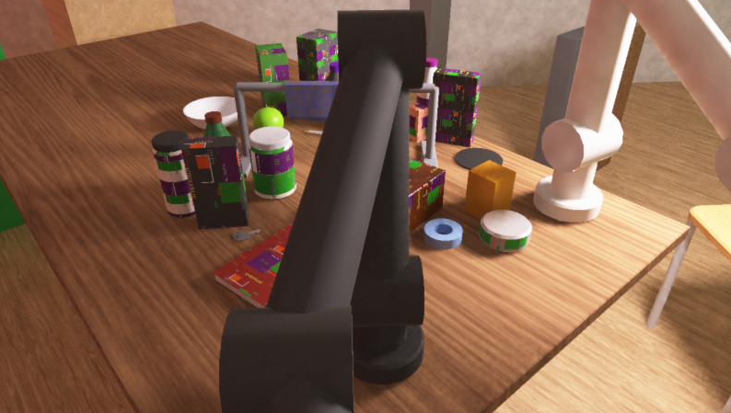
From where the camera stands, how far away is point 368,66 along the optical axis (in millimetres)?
538

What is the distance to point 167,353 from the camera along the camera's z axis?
71.6 cm

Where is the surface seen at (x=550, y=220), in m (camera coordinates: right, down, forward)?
(0.335, 0.025, 0.973)

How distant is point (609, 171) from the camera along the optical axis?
2636 millimetres

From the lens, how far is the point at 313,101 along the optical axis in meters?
1.078

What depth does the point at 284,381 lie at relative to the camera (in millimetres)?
367

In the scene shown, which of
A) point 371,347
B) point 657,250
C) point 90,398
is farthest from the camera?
point 90,398

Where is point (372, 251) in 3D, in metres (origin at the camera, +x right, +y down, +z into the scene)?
(0.008, 0.052, 0.615)

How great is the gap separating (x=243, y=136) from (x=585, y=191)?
0.684 m

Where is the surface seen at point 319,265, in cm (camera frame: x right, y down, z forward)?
(-3.6, 4.6, 41.8)

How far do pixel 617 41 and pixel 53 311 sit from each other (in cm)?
189.1

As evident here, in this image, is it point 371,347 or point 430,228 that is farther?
point 430,228

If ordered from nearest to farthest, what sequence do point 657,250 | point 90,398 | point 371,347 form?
1. point 371,347
2. point 657,250
3. point 90,398

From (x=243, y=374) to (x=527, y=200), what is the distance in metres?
0.784

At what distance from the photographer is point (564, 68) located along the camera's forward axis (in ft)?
7.335

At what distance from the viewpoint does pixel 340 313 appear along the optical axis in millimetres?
395

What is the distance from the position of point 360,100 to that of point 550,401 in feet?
4.353

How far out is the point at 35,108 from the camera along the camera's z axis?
1423 mm

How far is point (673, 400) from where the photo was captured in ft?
5.031

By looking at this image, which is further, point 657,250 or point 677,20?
point 657,250

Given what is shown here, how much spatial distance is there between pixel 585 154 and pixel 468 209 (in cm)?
22.4

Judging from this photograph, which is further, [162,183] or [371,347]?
[162,183]

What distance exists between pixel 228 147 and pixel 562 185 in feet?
1.916
